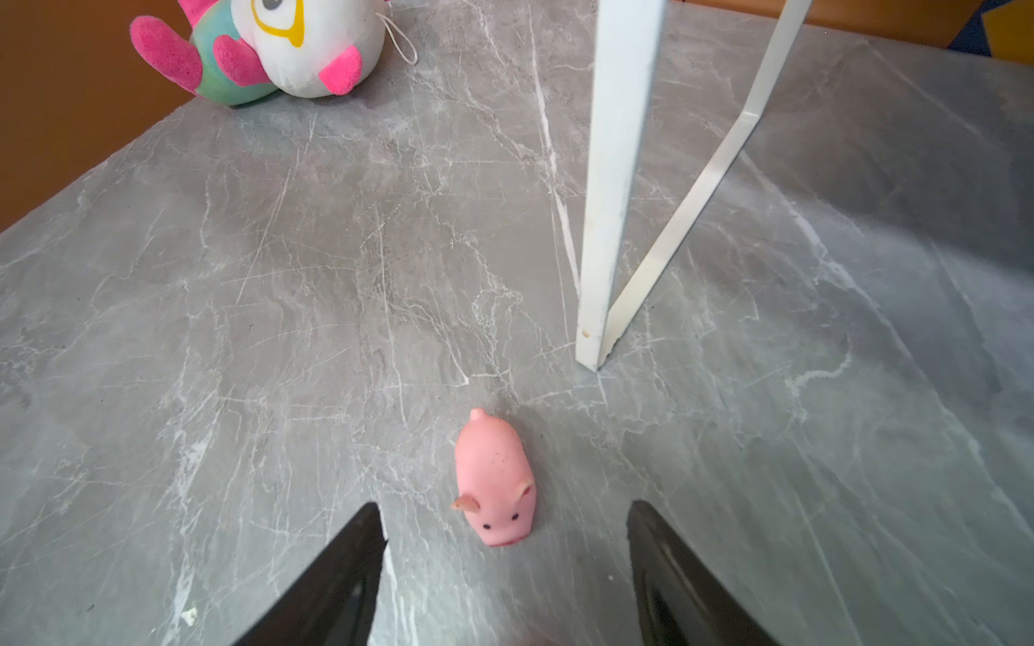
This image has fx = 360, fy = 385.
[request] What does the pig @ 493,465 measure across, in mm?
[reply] Around 32 mm, I'd say.
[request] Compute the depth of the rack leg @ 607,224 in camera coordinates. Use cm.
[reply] Somewhere near 9.9 cm.
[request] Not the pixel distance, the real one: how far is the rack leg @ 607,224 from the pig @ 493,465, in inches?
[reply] Estimated: 3.8 in.
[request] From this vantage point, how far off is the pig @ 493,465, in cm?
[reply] The pig @ 493,465 sits about 14.4 cm away.
